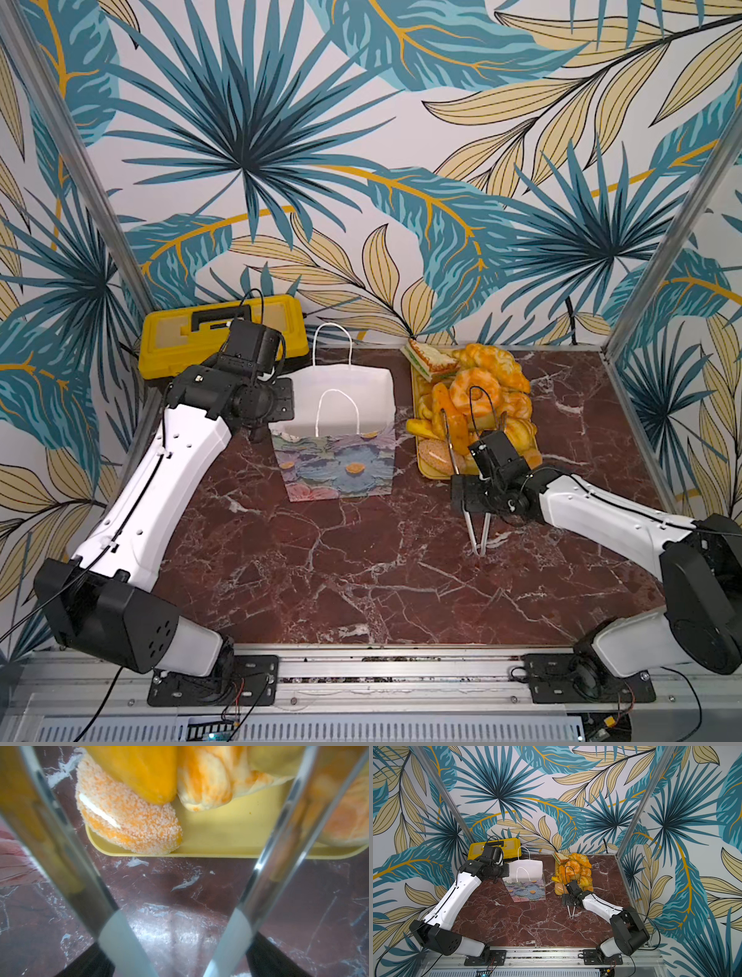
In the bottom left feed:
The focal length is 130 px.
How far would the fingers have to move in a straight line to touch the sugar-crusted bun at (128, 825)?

Measured from the fingertips, the sugar-crusted bun at (128, 825) is 8.5 centimetres away.

